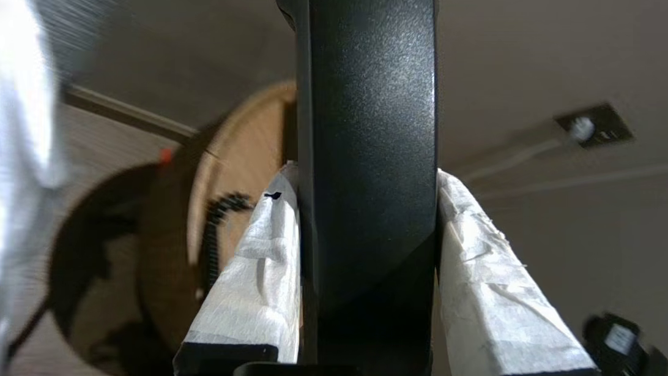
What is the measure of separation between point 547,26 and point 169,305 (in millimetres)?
585

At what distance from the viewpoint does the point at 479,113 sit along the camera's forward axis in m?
0.77

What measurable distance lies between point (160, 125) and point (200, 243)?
0.54 meters

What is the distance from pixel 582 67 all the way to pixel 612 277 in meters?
0.53

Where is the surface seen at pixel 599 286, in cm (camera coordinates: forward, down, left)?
(90.8, 22.6, -60.8)

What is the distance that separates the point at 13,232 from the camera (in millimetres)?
292

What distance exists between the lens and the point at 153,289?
414 millimetres

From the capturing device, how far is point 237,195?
42.4 centimetres

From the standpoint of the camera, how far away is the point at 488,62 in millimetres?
619

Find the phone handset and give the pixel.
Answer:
(369,157)

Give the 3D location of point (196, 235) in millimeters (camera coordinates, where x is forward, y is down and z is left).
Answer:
(375, 46, 131)

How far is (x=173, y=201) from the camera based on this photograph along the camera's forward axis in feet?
1.32

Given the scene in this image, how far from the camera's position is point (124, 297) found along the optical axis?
864 mm

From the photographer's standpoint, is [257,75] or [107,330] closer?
[257,75]

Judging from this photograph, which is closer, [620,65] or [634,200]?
[620,65]

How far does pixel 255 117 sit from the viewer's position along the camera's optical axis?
45.3 centimetres

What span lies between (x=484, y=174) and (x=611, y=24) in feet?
1.73

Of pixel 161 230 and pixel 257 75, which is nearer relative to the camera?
pixel 161 230
